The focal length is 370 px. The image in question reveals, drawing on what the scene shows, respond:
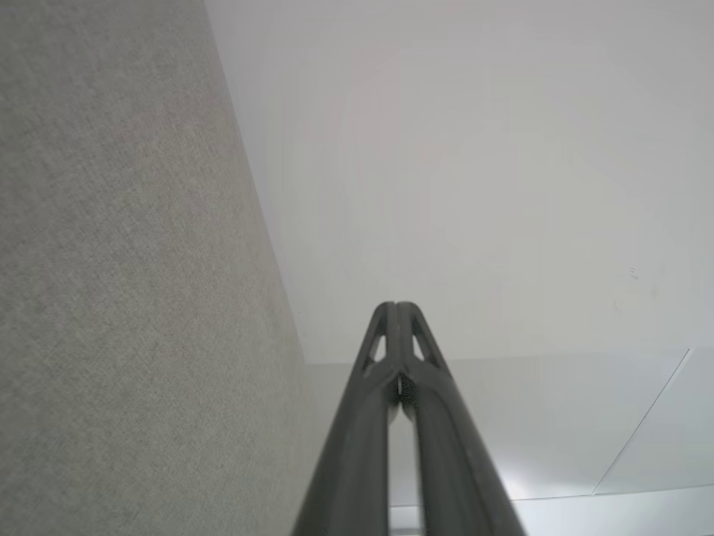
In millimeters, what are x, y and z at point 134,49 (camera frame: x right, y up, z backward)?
(-134, 132, -230)

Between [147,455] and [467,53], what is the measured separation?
54.6 cm

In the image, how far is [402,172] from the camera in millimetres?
601

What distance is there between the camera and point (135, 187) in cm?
22.6

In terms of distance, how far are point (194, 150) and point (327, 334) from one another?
62.5 cm

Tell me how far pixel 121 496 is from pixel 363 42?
540 mm

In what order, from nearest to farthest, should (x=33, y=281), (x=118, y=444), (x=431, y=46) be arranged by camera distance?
(x=33, y=281) → (x=118, y=444) → (x=431, y=46)

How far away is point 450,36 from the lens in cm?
47.2

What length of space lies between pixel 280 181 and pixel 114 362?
47.5cm

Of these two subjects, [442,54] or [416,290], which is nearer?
[442,54]

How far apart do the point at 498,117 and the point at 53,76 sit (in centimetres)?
50.3

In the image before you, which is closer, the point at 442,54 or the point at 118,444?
the point at 118,444

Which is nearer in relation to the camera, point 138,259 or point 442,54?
point 138,259

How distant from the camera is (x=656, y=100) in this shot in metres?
0.44

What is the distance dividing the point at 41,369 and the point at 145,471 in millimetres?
99

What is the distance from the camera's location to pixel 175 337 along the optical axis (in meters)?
0.26

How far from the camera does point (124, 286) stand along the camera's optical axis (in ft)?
0.71

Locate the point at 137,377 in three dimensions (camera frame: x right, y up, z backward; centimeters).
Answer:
(-12.4, -6.2, -22.5)

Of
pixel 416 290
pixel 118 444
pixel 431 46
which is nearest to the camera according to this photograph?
pixel 118 444

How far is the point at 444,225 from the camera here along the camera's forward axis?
2.117 feet

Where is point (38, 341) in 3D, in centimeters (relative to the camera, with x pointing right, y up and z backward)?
(-13.3, -3.1, -16.7)

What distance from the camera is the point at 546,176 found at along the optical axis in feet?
1.77

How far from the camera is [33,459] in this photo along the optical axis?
0.538 feet
